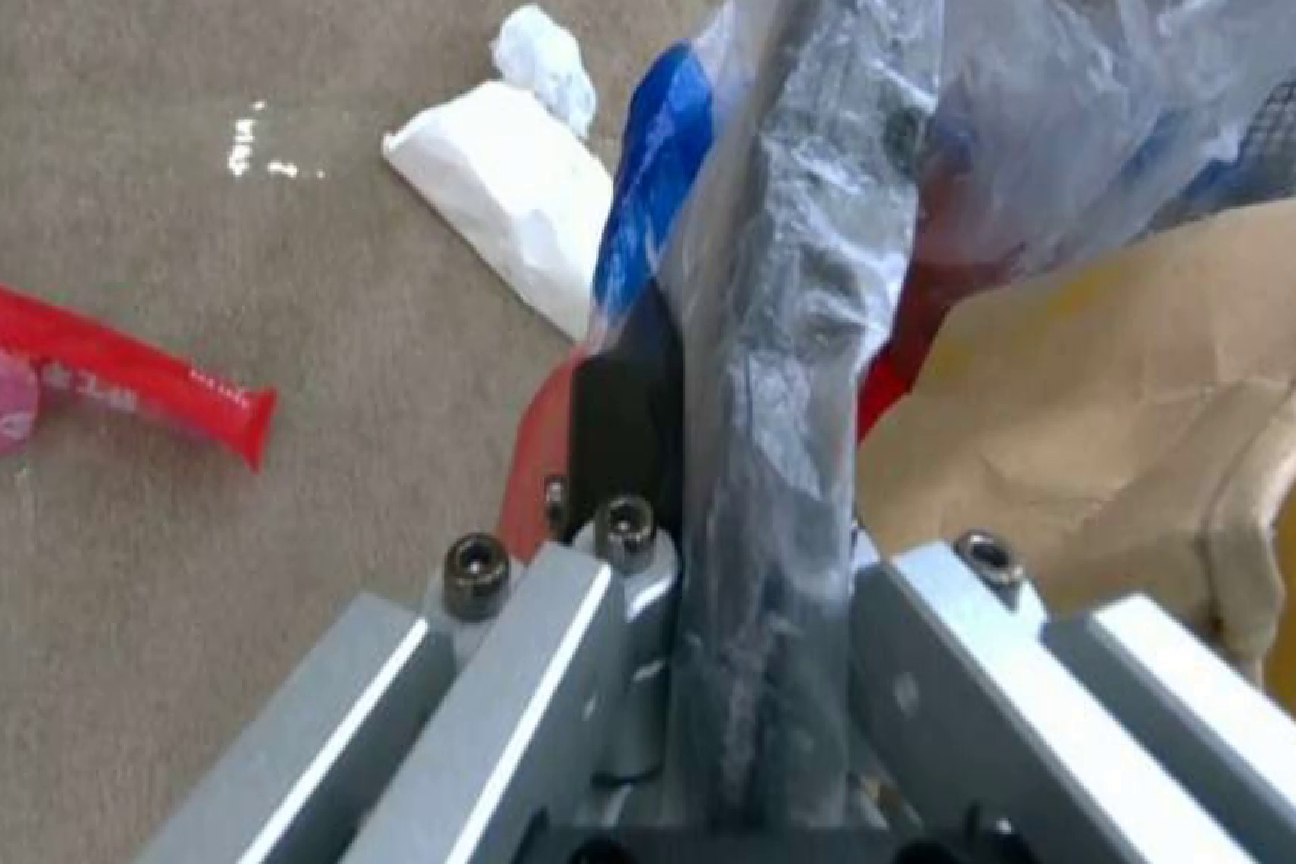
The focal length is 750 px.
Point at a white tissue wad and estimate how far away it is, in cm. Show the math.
Location: (488, 157)
Endpoints: (472, 248), (578, 142)
Size in pixels = √((578 - 472)² + (248 - 142)²) = 150 px
Physical size ≈ 10.4 cm
Depth = focal length · physical size / size in pixels = 750 · 10.4 / 150 = 52.0 cm
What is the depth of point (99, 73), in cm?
43.5
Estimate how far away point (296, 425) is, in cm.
43.2
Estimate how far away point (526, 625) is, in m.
0.082
